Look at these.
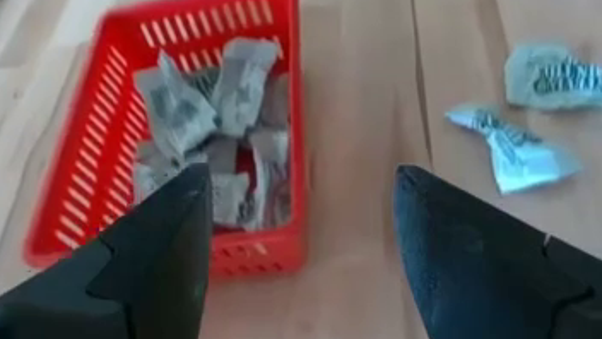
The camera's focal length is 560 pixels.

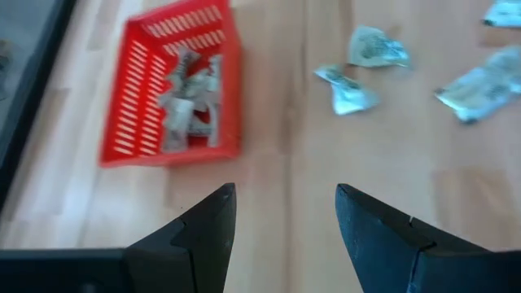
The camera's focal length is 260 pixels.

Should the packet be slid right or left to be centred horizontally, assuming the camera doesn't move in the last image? Left.
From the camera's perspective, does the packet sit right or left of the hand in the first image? Right.
